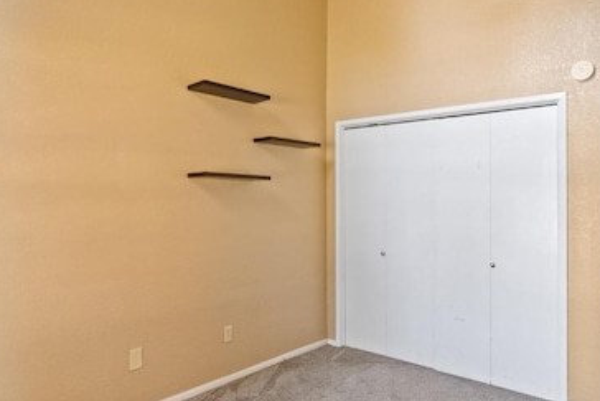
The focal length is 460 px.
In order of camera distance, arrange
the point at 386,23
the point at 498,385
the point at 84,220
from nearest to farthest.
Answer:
the point at 84,220 → the point at 498,385 → the point at 386,23

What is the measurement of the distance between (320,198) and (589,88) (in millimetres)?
2289

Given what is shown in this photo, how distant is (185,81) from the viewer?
323 cm

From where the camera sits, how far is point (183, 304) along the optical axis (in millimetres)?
3236

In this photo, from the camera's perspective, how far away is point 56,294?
2.66 m

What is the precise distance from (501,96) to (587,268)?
129 cm

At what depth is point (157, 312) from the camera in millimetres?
3098

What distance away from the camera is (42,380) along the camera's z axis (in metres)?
2.61

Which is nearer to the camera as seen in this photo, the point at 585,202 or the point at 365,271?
the point at 585,202

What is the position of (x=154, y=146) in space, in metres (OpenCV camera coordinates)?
(-0.94, -0.35, 3.05)

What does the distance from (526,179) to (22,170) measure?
123 inches

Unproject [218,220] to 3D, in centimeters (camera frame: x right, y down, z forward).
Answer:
(-59, 14, 343)

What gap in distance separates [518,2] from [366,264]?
2.37m

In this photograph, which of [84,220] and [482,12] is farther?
[482,12]

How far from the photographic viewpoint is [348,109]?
4183 millimetres

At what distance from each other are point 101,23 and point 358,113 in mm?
2151

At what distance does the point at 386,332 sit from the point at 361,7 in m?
2.87

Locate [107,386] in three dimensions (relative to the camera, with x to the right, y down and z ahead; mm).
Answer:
(-1151, 1122, 2868)

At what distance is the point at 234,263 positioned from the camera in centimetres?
355

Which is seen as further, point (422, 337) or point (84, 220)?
point (422, 337)

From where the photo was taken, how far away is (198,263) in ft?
10.9

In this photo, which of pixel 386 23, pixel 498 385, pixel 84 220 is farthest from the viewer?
pixel 386 23

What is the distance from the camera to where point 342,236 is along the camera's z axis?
14.0ft
